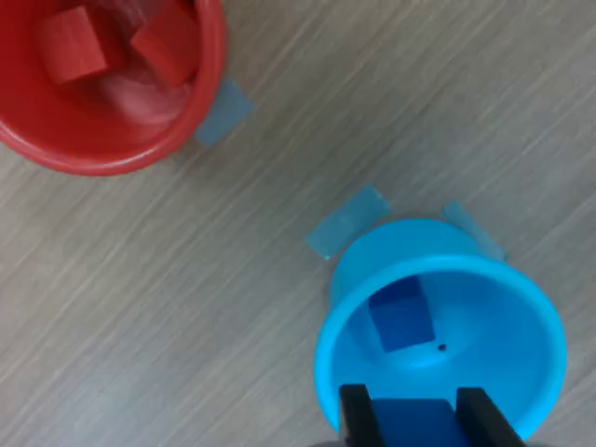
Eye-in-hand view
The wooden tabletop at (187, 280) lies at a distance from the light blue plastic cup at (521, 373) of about 16.6cm.
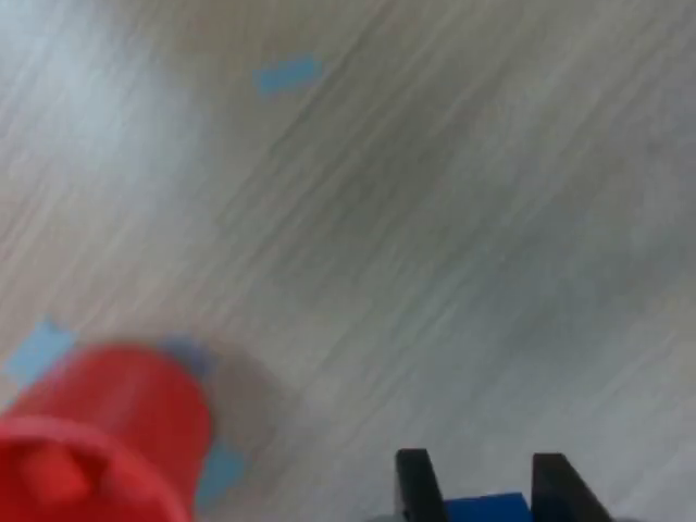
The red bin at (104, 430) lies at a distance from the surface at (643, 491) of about 23.9cm.
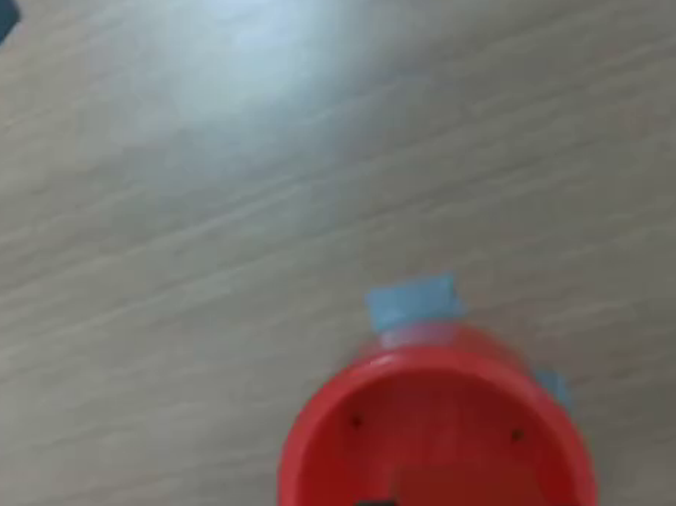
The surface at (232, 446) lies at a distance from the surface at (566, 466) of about 14.3cm.
